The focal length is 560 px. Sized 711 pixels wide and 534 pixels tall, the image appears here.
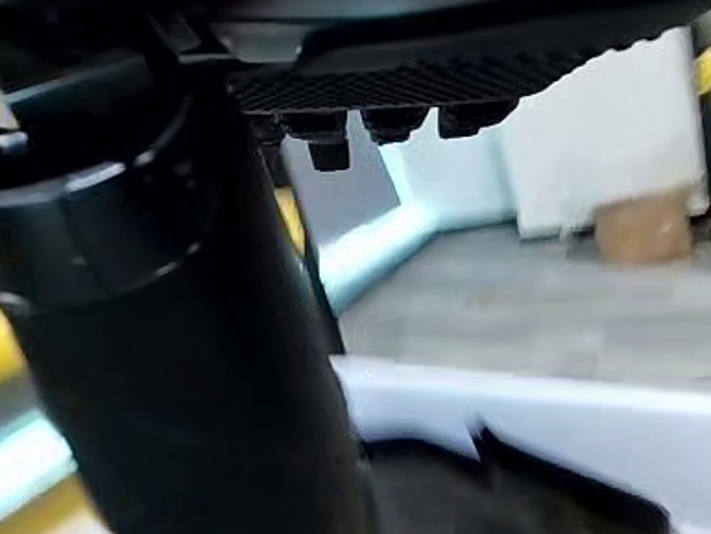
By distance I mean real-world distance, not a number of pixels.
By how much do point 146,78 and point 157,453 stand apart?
45 mm

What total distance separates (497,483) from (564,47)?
36.0 centimetres

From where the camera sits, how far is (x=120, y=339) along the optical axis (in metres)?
0.061

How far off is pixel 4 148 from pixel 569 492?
1.168 ft

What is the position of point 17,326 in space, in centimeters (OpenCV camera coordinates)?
(-3.7, 0.7, 6.1)

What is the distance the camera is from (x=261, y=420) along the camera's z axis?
0.231 ft

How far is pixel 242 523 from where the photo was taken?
0.253 feet

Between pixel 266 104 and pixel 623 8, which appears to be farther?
pixel 266 104

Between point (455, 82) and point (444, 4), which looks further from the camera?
point (455, 82)

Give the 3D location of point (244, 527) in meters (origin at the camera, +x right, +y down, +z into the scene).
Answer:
(-0.015, 0.036, 0.077)

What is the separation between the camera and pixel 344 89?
0.071 m

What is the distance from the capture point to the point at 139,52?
0.181 ft

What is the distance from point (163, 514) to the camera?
0.074 meters

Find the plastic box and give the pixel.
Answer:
[632,424]

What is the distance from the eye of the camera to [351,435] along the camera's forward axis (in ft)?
0.286

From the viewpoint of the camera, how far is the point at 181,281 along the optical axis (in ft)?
0.200
